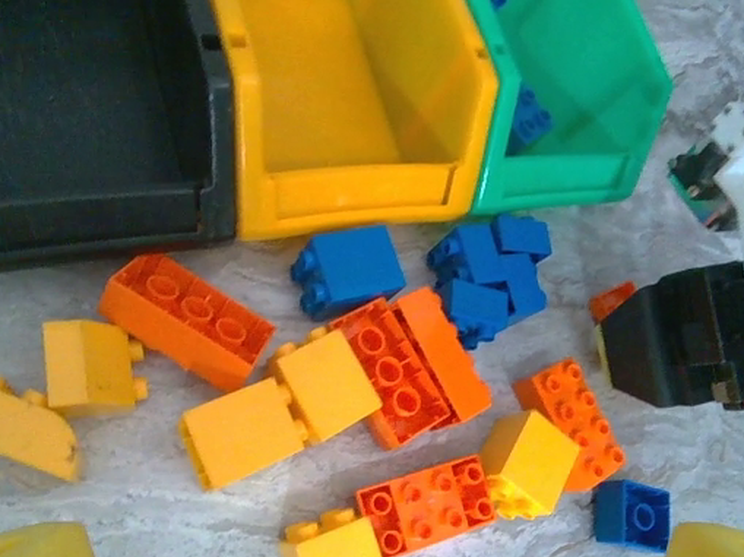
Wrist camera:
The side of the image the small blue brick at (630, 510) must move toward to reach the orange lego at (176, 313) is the left.
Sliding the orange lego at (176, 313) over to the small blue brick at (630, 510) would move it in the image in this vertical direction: down.
